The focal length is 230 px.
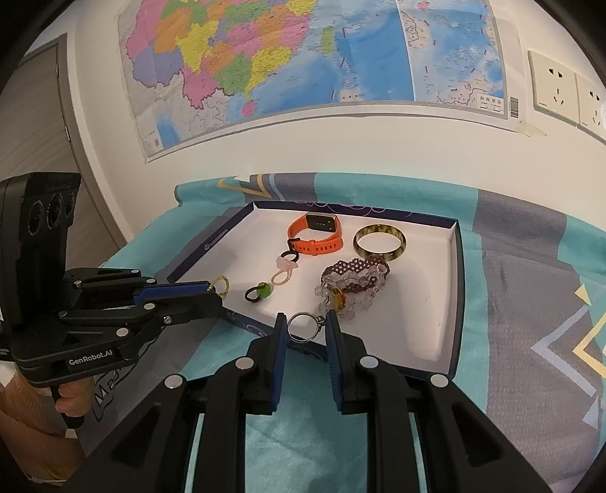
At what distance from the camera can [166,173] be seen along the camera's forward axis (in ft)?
1.901

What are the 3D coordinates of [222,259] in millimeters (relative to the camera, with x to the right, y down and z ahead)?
(-106, -4, 288)

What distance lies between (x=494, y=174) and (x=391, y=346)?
0.898 ft

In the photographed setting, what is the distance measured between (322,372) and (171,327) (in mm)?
174

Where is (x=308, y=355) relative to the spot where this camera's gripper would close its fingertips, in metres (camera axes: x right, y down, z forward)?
(0.002, 0.037, 0.044)

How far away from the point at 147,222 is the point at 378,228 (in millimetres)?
1035

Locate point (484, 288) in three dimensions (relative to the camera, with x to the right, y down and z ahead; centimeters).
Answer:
(17.9, 2.6, 17.8)

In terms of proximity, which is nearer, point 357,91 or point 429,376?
point 429,376

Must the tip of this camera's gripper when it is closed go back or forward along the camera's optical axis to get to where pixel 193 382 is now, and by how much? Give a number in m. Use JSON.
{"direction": "back", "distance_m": 0.059}

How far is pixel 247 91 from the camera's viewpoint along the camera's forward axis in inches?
12.44

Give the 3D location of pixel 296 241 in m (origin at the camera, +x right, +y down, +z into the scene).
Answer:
(-0.009, -0.023, 0.264)

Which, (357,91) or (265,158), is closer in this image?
(357,91)

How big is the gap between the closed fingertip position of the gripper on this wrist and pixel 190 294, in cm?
7.5

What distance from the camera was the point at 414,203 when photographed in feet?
0.968

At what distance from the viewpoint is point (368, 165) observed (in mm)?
317

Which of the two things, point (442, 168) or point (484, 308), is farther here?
point (442, 168)

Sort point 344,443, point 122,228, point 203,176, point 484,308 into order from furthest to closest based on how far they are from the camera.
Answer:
point 122,228
point 203,176
point 484,308
point 344,443

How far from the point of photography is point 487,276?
0.610 feet

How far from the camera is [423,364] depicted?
5.75 inches

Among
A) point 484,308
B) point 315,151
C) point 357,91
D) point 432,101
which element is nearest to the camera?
point 484,308

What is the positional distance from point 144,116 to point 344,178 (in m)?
0.624

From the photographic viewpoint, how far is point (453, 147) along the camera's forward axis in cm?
23.6

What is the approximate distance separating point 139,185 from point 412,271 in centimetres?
97.3

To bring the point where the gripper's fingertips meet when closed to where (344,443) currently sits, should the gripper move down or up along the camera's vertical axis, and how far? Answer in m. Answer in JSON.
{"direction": "down", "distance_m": 0.083}

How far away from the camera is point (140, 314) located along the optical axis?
101mm

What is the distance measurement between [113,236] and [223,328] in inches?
55.01

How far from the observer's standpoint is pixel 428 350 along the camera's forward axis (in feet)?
0.504
